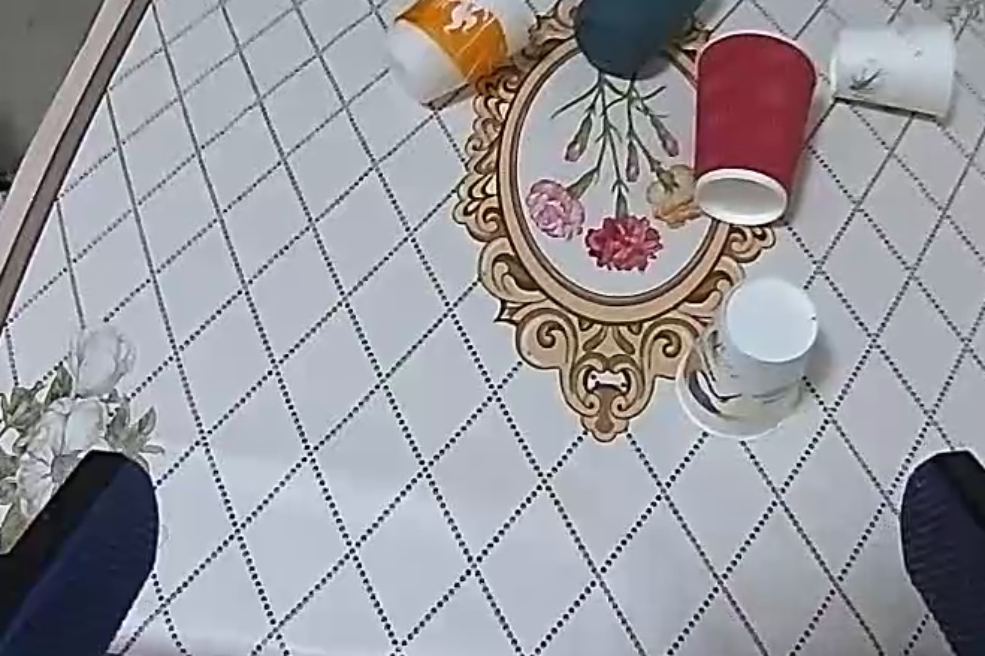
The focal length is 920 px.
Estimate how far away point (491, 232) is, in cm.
62.2
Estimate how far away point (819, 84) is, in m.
0.703
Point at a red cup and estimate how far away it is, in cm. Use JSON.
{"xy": [748, 126], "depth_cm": 59.5}
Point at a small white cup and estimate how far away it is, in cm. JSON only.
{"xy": [893, 66], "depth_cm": 64.9}
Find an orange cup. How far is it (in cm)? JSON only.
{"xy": [452, 38], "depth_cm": 64.4}
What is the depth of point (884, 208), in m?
0.635
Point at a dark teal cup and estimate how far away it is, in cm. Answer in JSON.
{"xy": [638, 5], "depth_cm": 67.1}
